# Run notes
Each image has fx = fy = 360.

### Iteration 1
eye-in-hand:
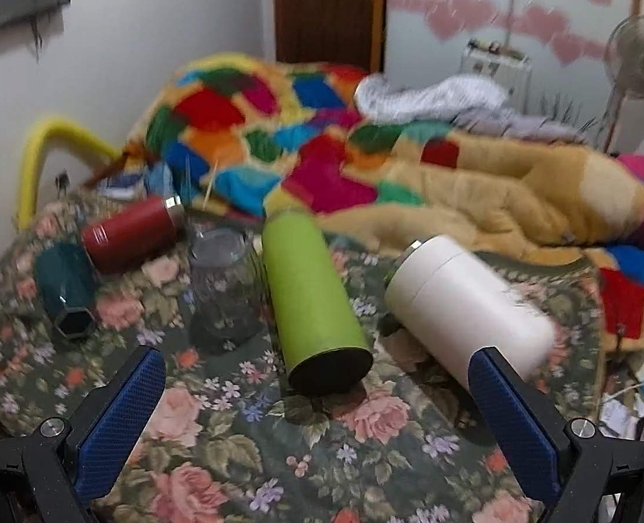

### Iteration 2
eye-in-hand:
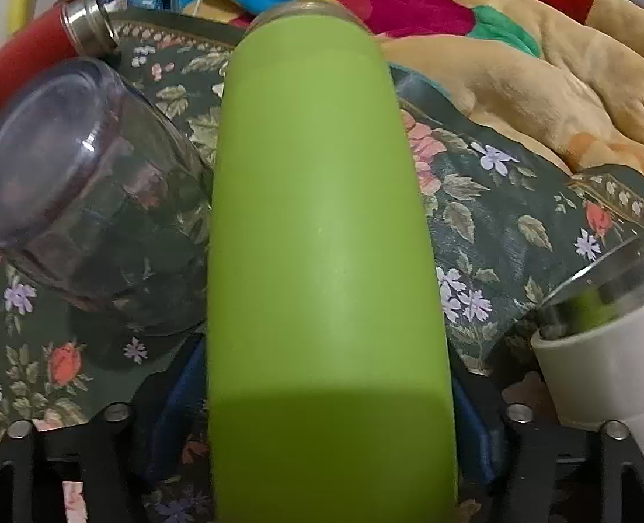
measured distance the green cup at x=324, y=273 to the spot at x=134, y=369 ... 101 mm.
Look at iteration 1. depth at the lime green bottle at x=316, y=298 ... 281 mm.
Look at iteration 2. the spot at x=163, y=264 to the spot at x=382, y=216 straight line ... 63 mm.
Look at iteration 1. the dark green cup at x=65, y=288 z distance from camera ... 296 mm.
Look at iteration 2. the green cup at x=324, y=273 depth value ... 76 mm.
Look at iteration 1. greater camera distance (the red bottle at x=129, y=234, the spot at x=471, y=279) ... The red bottle at x=129, y=234.
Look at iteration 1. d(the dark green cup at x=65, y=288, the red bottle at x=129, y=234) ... 103 mm.
